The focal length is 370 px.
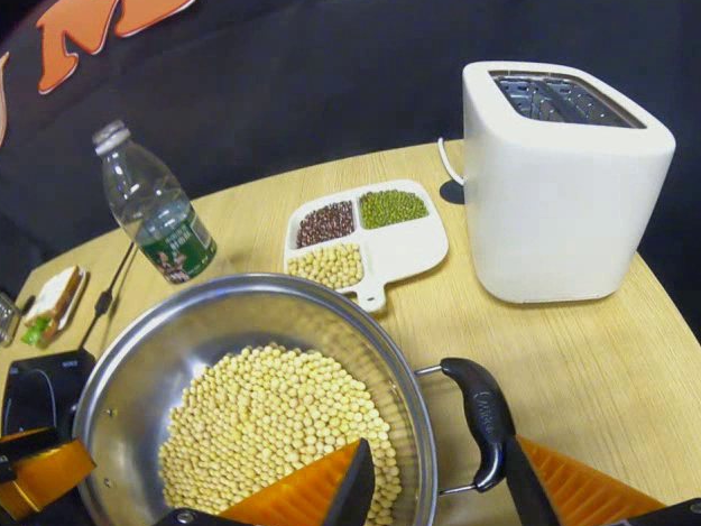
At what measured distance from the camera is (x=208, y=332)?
257mm

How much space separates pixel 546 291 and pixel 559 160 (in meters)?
0.111

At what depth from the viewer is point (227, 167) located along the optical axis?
586 millimetres

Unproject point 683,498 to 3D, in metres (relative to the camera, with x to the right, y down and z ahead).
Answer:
(0.187, 0.161, 0.095)

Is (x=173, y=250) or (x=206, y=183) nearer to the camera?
(x=173, y=250)

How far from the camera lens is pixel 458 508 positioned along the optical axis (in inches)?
6.00

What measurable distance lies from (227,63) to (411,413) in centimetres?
56.1

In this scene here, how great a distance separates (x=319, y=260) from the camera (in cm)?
31.9

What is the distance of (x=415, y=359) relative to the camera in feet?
0.787

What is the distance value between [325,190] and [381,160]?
101 millimetres

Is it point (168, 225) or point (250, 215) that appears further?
point (250, 215)

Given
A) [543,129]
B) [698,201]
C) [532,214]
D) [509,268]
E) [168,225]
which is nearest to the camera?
[543,129]

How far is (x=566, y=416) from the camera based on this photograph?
0.567ft

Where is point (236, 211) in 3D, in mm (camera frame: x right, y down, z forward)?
(-163, -83, 486)

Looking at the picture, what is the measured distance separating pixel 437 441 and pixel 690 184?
2.061 feet

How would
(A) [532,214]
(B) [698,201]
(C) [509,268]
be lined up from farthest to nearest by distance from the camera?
(B) [698,201] → (C) [509,268] → (A) [532,214]

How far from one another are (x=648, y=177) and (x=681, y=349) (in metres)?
0.153

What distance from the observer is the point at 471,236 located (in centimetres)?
28.4

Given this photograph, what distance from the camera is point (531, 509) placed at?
0.079m

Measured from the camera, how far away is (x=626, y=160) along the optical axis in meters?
0.140

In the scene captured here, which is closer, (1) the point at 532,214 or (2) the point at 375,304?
(1) the point at 532,214

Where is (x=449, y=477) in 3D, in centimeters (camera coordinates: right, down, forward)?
(5.1, 14.3, 17.0)

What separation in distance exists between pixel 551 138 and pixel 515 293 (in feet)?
0.422
